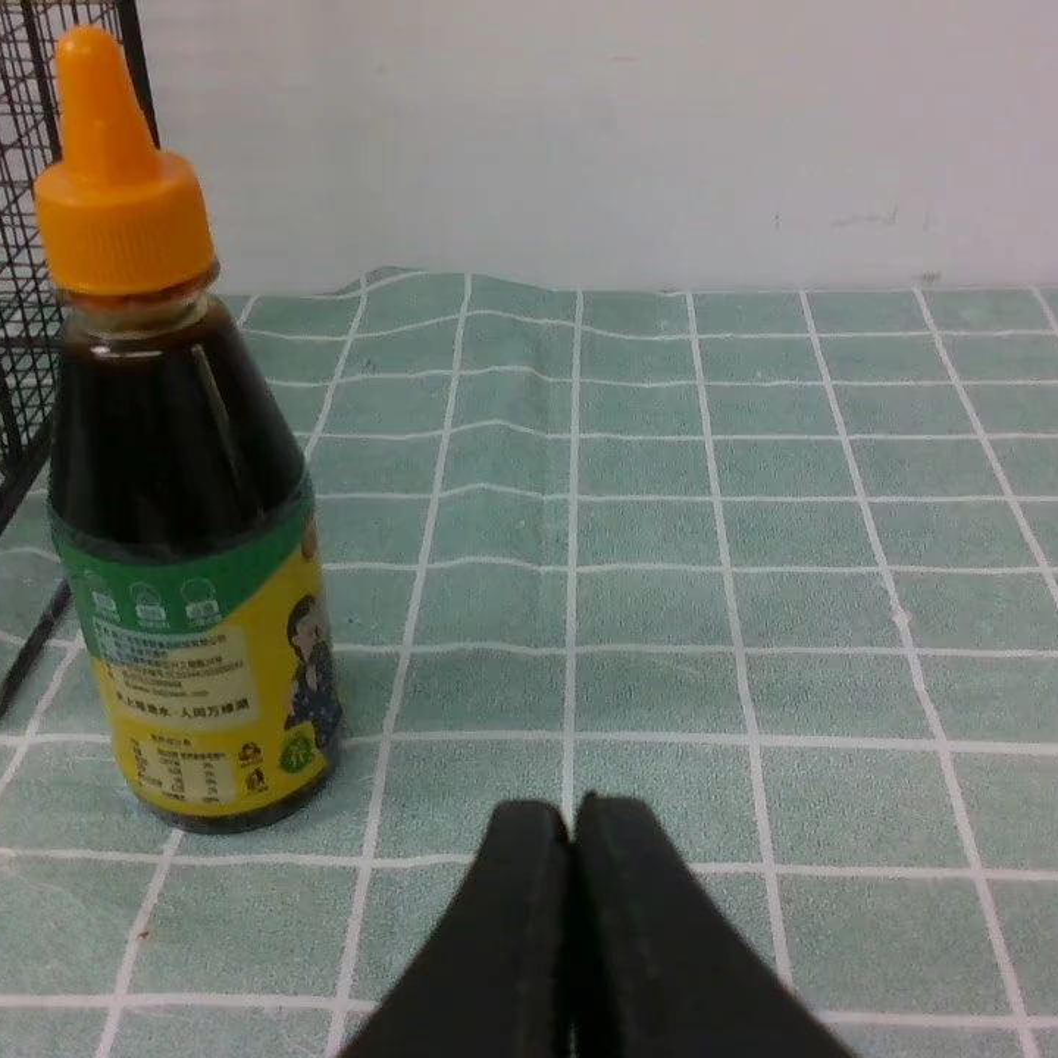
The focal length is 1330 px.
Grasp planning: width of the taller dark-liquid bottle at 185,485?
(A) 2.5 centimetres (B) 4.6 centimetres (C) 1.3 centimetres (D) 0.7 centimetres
B
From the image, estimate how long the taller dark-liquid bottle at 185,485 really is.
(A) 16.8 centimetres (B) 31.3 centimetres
A
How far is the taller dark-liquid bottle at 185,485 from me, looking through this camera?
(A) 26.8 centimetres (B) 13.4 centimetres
A
